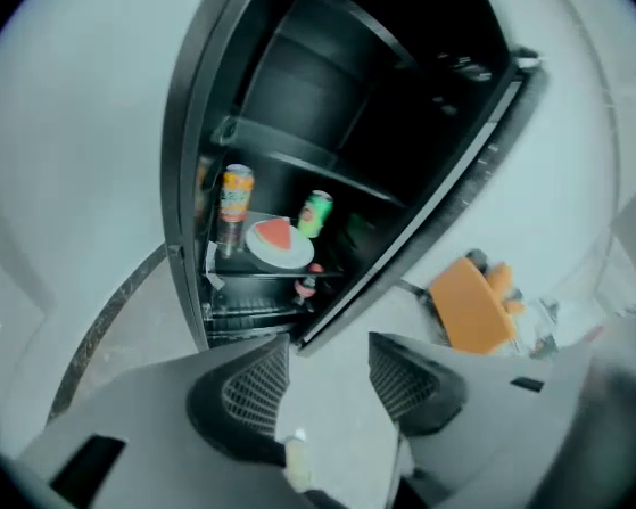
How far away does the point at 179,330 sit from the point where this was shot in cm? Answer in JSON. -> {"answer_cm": 50.5}
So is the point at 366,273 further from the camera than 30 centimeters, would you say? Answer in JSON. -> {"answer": true}
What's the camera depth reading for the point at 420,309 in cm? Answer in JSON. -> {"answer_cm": 114.7}
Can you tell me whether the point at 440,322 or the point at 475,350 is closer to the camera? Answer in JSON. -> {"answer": "point at 475,350"}
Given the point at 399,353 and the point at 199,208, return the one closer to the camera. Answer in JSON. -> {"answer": "point at 399,353"}
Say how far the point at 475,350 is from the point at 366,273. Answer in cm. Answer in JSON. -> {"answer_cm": 102.3}
